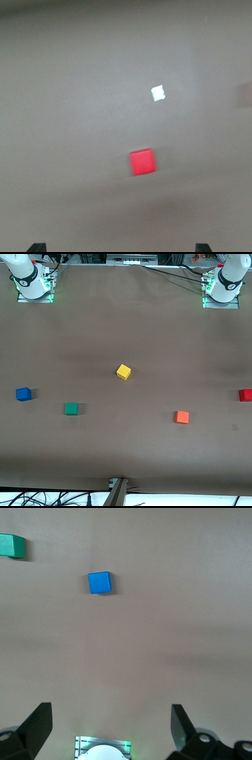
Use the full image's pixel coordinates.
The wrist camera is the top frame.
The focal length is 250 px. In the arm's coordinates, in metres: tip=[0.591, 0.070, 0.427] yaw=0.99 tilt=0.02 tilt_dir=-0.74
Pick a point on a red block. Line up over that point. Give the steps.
Red block: pixel (142, 161)
Spot straight below the gripper: (133, 162)
Error right in the picture ≈ 0.018 m
Error up in the picture ≈ 0.003 m
Picture right, in the arm's axes = (cos(yaw), sin(yaw)) = (cos(0.99), sin(0.99)) = (0.549, 0.836)
Picture up, in the arm's axes = (-sin(yaw), cos(yaw)) = (-0.836, 0.549)
Move = error right · picture right + error up · picture up = 0.018 · (0.549, 0.836) + 0.003 · (-0.836, 0.549) = (0.007, 0.017) m
Goal = tip + move = (0.591, 0.070) + (0.007, 0.017) = (0.598, 0.087) m
Length of the move = √(0.007² + 0.017²) = 0.018 m
Lined up before moving (within 0.02 m)? 0.018 < 0.02, so yes
